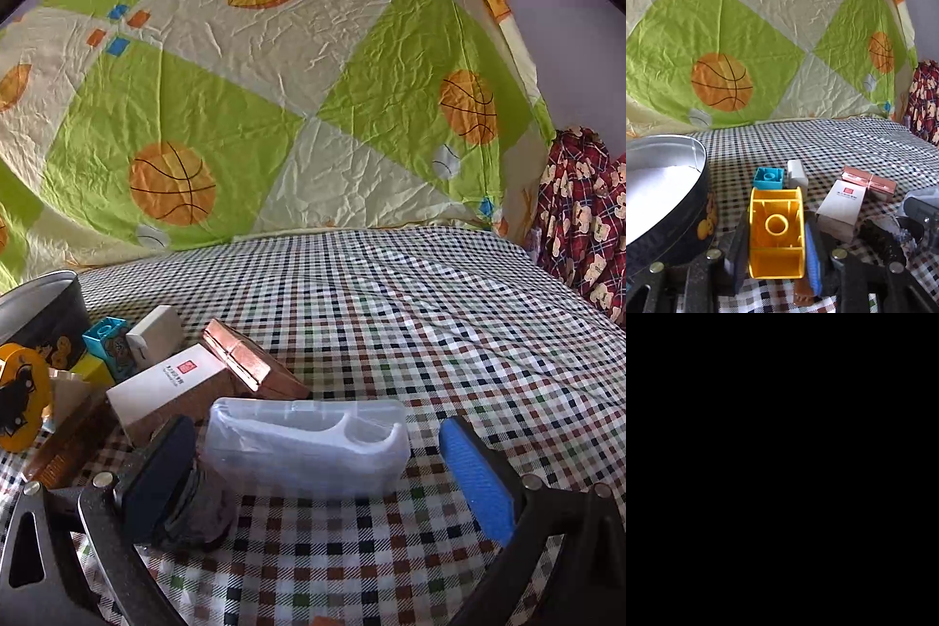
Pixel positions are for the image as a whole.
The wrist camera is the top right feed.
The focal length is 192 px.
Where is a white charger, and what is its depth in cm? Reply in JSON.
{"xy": [797, 176], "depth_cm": 22.4}
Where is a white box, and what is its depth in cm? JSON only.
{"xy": [842, 206], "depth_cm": 19.1}
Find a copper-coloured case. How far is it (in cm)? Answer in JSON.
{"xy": [870, 182], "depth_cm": 21.8}
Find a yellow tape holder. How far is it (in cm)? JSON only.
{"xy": [776, 234], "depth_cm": 10.6}
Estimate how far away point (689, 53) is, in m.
0.36
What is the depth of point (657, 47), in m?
0.32
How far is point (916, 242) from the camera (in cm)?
13.6
